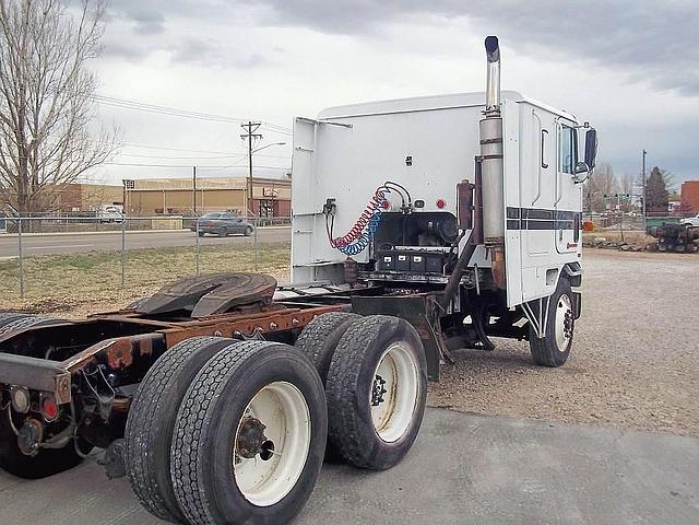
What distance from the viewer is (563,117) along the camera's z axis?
27.9 ft

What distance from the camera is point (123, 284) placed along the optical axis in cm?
1642

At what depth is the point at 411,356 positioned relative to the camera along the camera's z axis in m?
5.55

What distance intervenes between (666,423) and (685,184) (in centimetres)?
6680

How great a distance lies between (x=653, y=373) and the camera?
840 centimetres

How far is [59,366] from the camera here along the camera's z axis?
367 centimetres

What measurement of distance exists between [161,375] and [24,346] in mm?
1454

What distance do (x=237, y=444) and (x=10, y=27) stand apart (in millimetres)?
35249

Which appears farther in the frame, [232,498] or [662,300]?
[662,300]

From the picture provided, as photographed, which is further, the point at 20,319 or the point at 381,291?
the point at 381,291

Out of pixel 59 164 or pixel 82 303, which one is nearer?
pixel 82 303

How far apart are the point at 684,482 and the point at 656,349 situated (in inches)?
210

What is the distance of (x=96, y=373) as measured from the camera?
4.11 m

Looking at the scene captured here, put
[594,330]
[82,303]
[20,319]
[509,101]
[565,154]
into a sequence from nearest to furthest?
[20,319], [509,101], [565,154], [594,330], [82,303]

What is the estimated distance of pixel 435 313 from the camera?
7016mm

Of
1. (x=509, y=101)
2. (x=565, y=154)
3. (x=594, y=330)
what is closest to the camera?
(x=509, y=101)

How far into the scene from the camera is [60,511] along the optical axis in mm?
4500

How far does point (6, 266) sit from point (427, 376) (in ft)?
49.0

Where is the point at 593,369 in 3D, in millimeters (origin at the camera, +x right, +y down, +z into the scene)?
(2880, 1256, 8711)

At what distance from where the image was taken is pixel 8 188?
122 ft

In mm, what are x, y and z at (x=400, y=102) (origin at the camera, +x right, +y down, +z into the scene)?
(548, -1728, 7973)

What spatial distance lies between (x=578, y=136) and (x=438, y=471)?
5235 millimetres

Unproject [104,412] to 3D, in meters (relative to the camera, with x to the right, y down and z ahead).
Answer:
(-1.36, 0.83, 4.09)
